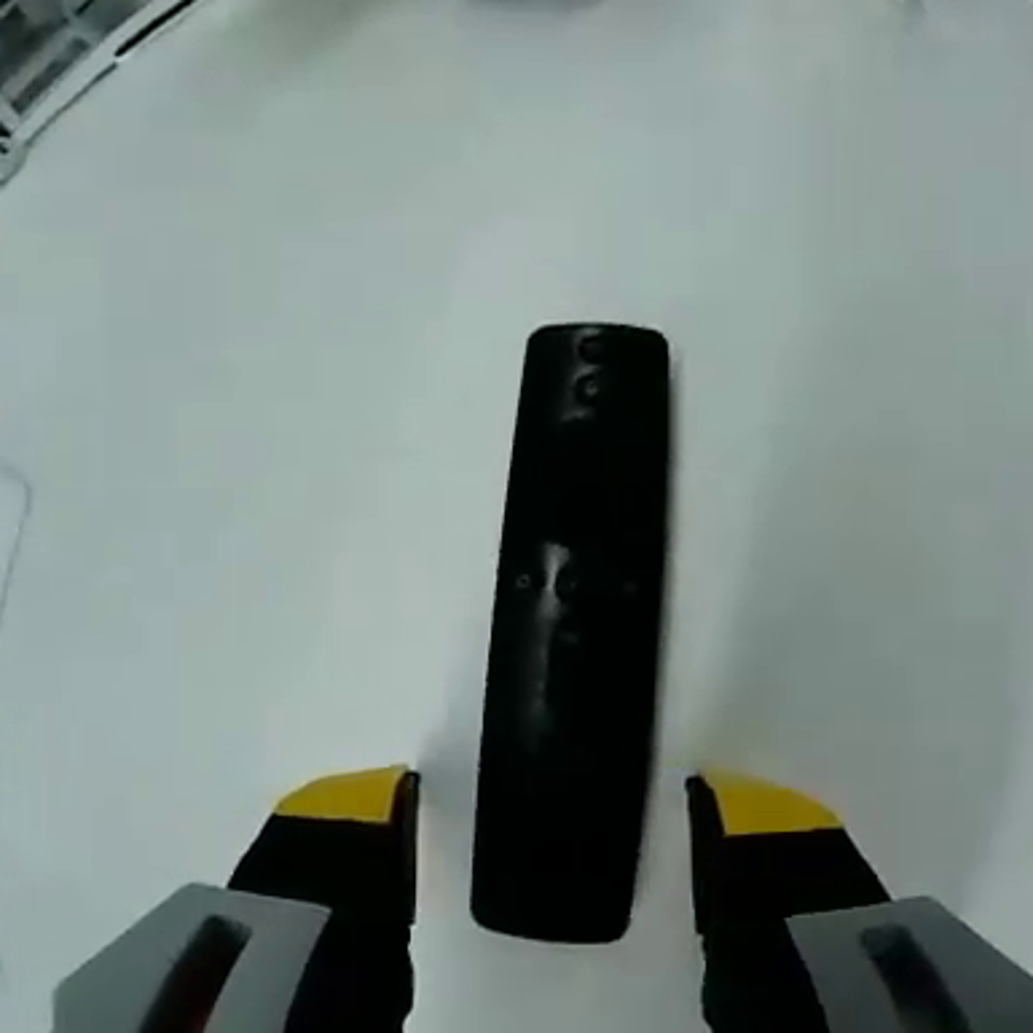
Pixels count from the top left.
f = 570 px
[request] How much is the width of the long black remote control at (572, 666)? Report lengths in inches.
[reply] 1.3 inches
[request] i need the depth for the long black remote control at (572, 666)
Report lengths in inches.
[reply] 4.3 inches
